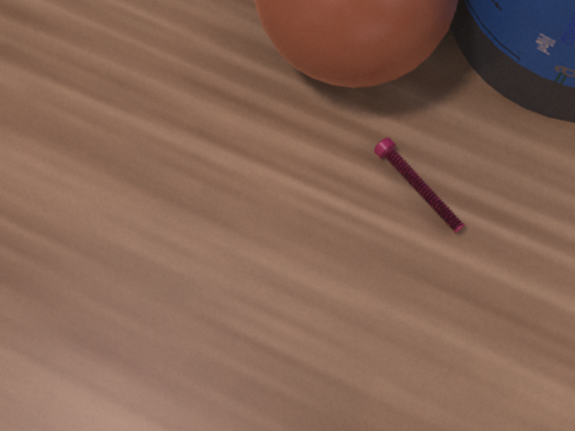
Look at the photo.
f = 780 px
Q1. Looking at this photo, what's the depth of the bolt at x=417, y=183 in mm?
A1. 167 mm

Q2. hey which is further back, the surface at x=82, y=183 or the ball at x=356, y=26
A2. the surface at x=82, y=183

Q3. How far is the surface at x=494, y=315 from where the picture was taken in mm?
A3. 160 mm

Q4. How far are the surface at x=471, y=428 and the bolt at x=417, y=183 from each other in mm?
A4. 52 mm

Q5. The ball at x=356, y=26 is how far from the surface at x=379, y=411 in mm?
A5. 75 mm

